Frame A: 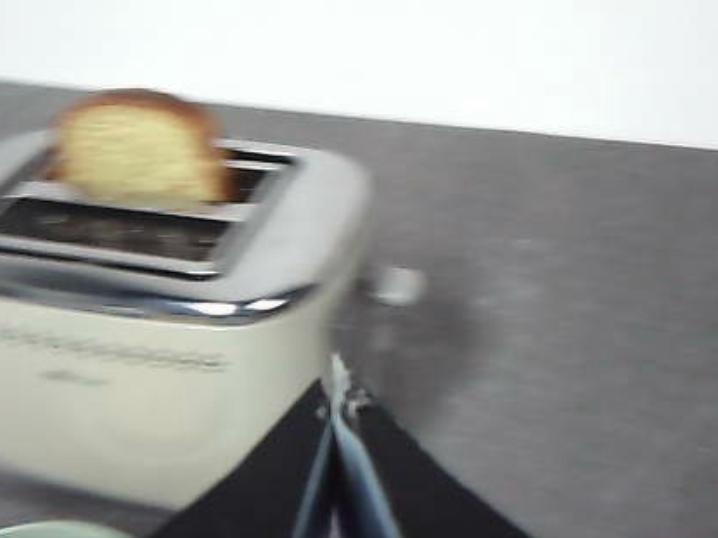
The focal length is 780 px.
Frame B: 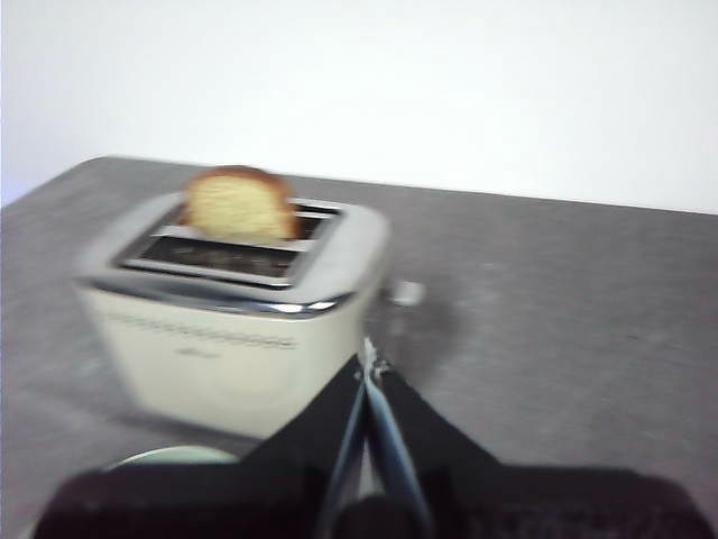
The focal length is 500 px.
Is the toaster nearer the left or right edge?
left

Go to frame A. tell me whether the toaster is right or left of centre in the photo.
left

